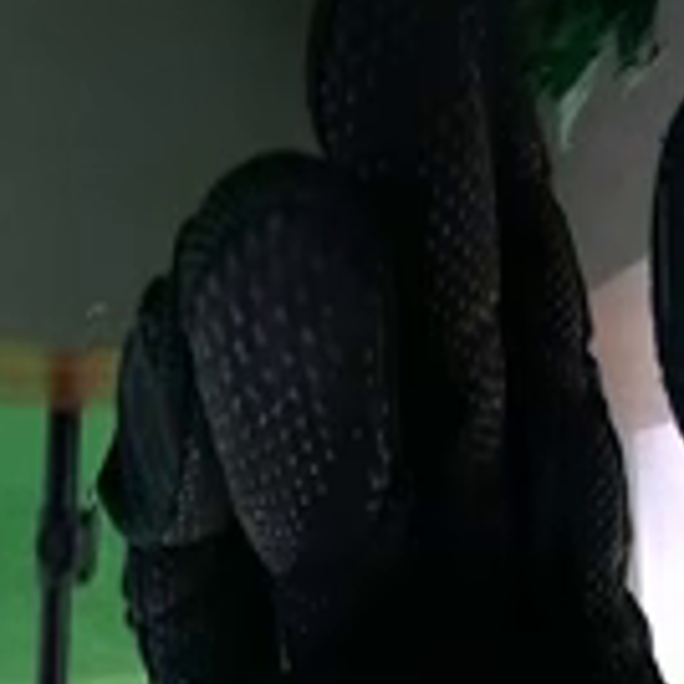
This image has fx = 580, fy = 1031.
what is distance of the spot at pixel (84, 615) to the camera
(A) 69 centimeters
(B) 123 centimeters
B
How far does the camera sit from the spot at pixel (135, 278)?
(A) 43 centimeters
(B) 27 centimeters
B
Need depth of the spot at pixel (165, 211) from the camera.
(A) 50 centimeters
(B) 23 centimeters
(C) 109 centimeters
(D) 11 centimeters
B
